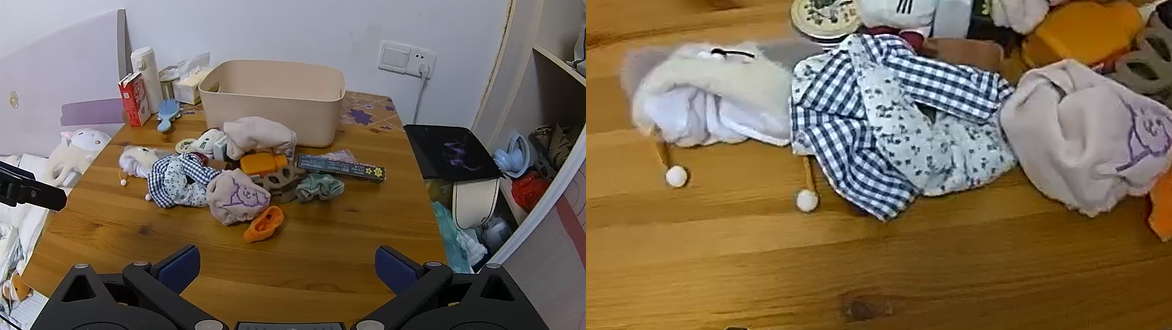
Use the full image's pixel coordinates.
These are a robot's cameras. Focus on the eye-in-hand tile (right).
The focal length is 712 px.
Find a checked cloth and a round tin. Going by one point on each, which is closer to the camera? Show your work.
Checked cloth: pixel (884, 121), depth: about 40.0 cm
Round tin: pixel (825, 11), depth: about 47.6 cm
Compare the depths: 40.0 < 47.6
Answer: checked cloth
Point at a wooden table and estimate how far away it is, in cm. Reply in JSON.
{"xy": [866, 290], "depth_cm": 38.3}
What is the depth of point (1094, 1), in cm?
49.7
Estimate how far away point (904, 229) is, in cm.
40.9
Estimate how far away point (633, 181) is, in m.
0.398
